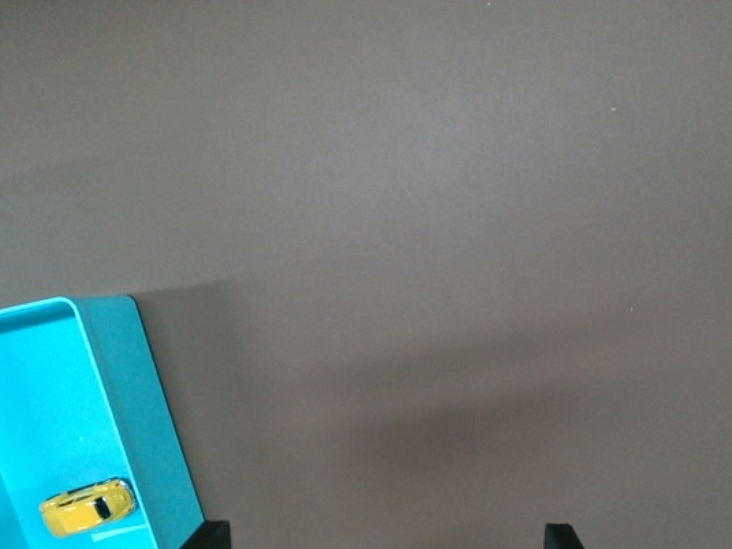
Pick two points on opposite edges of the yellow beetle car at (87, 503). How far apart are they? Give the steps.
Real size ≈ 4.7 cm
Opposite edges: (82, 488), (95, 528)
Apparent size = √((95 − 82)² + (528 − 488)²) = 42 px
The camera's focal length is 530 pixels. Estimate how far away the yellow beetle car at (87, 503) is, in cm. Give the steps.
Depth = focal length × real size ÷ apparent size = 530 × 4.7 ÷ 42 = 59.3 cm
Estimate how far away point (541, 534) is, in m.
0.599
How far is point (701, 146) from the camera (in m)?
0.510
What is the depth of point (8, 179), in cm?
55.1
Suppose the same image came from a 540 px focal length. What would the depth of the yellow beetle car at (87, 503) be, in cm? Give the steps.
Depth = focal length × real size ÷ apparent size = 540 × 4.7 ÷ 42 = 60.4 cm
